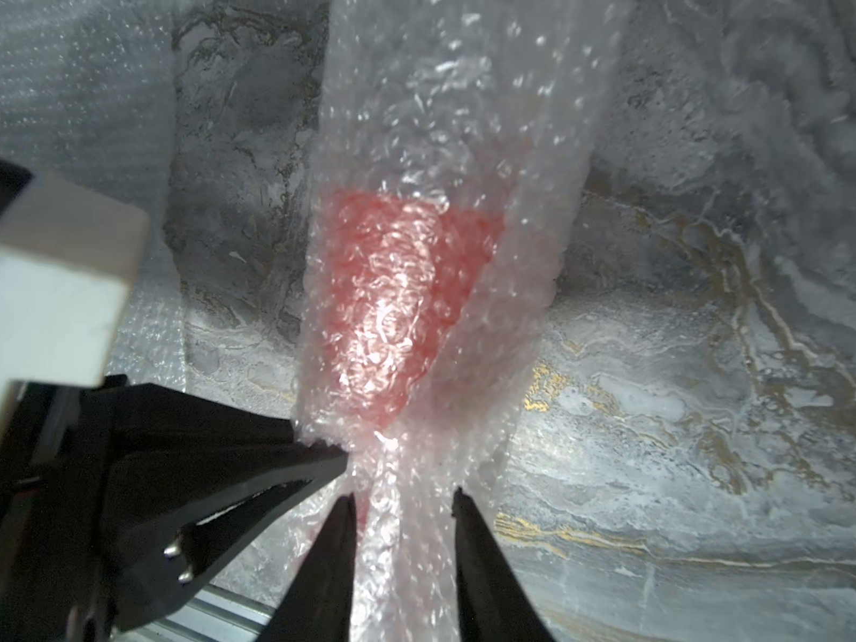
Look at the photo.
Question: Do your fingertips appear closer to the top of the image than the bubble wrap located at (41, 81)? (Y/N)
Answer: N.

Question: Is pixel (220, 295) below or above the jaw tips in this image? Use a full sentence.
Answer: In the image, pixel (220, 295) is above the jaw tips.

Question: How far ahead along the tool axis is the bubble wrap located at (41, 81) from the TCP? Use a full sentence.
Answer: Looking down the gripper's axis, the fingertips are behind the bubble wrap located at (41, 81) by 24.9 centimeters.

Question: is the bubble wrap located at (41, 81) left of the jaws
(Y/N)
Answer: Y.

